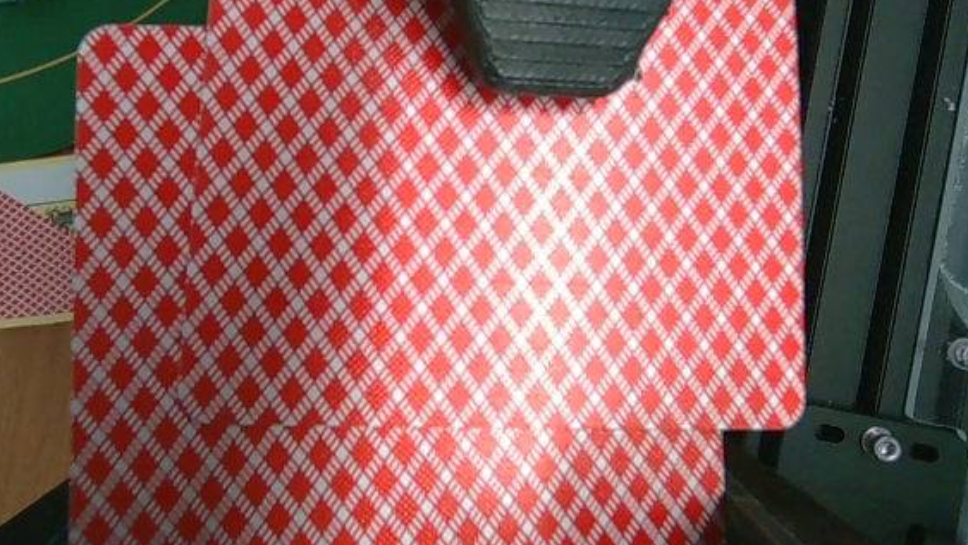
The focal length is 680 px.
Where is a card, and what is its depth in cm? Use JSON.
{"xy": [18, 208], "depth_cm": 26.0}
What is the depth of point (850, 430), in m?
0.252
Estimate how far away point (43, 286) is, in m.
0.258
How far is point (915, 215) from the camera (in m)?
0.262
